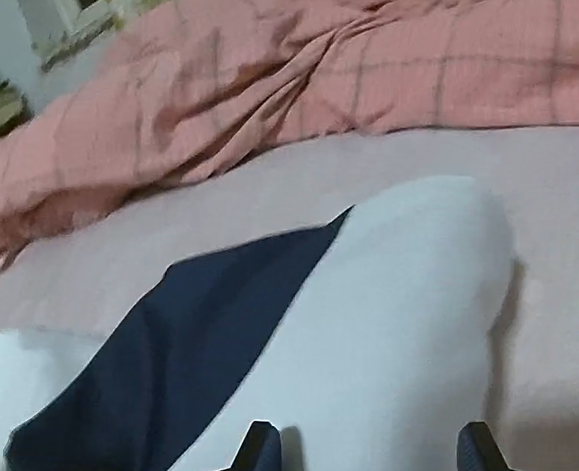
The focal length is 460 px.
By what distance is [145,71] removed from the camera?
1.910 ft

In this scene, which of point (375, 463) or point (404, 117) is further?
point (404, 117)

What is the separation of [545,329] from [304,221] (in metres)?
0.229

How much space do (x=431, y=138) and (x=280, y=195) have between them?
15.9 cm

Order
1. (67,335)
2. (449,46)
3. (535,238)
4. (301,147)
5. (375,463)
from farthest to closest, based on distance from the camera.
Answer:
(301,147), (449,46), (67,335), (535,238), (375,463)

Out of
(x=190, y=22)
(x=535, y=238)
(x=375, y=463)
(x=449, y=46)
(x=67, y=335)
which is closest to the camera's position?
(x=375, y=463)

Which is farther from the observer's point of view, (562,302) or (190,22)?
(190,22)

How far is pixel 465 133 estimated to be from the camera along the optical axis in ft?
1.378

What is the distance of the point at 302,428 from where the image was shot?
118 mm

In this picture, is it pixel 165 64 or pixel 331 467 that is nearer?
pixel 331 467

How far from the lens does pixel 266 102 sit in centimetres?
54.8

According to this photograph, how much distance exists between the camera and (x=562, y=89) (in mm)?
372

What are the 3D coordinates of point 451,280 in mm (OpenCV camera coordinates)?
(56, 15, 152)

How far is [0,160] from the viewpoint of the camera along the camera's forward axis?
606 millimetres

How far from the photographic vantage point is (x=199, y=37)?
58.5 cm

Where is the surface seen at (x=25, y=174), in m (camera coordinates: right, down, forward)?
(-0.371, -0.099, 0.567)

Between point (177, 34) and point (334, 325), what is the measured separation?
0.654 metres

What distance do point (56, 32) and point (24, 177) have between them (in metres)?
1.144

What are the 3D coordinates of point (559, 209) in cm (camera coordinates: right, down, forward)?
(18.9, -2.5, 28.6)

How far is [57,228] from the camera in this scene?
0.679 meters

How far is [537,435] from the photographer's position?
0.164m

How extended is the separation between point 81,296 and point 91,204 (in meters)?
0.218

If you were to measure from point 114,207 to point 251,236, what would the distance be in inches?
12.99
